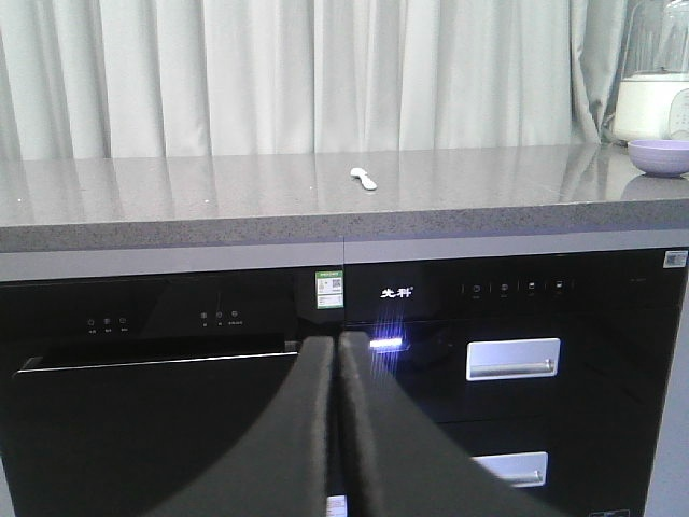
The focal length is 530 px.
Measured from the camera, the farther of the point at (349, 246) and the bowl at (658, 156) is the bowl at (658, 156).
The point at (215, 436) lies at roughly 936 millimetres from the camera.
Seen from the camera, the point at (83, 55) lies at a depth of 1348 millimetres.
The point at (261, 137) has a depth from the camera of 1425 millimetres.
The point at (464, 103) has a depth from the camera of 1435 millimetres.
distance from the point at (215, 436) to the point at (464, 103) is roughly 1021 millimetres
